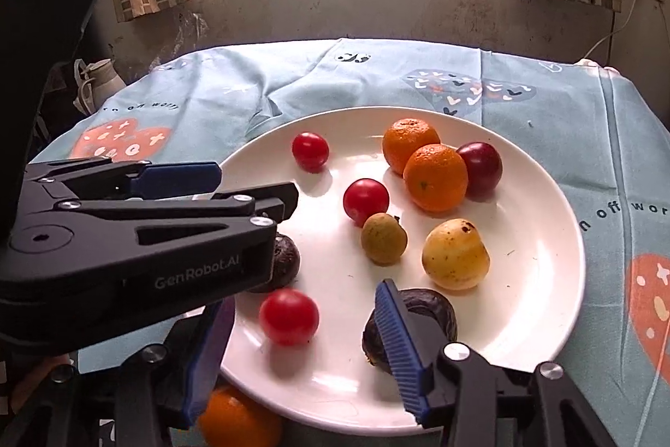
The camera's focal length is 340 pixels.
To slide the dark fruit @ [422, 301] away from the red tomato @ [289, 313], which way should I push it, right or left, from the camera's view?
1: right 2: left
1
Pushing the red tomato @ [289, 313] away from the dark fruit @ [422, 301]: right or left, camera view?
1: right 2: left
2
